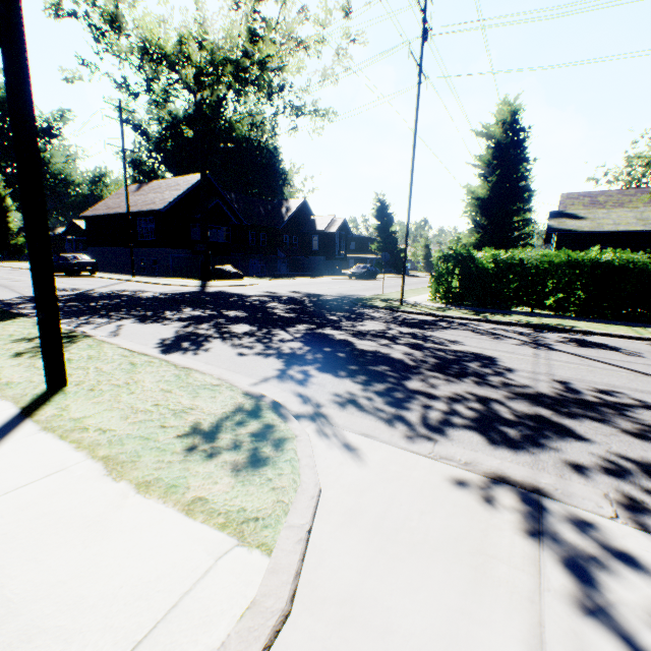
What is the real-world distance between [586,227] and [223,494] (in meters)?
28.9

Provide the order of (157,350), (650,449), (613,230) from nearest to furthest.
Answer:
(650,449) < (157,350) < (613,230)

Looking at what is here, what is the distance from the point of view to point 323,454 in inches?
119

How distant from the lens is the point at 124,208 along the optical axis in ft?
111

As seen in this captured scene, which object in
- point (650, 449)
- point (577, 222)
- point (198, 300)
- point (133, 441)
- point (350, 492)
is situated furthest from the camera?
point (577, 222)

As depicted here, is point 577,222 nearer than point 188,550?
No

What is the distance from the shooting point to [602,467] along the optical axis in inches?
117

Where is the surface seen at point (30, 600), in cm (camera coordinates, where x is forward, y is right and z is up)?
(161, -146, -136)

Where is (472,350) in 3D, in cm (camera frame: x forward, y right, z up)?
(707, 319, -54)

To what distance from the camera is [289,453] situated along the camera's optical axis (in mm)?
2906

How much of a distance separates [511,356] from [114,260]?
40.3m

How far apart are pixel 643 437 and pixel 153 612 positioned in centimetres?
473

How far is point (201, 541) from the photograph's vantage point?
197 centimetres

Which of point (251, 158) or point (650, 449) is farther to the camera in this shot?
point (251, 158)

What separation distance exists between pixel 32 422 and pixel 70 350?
294 cm

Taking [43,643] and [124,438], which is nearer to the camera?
[43,643]

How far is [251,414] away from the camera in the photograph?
11.8 ft

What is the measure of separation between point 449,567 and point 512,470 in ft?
4.40

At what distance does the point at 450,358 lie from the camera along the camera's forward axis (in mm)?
6383

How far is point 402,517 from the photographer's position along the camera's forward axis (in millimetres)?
2281

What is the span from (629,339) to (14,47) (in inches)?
523

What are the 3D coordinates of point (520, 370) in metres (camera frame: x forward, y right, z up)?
(5.78, 3.46, -0.80)

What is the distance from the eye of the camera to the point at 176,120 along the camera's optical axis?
51.7 m
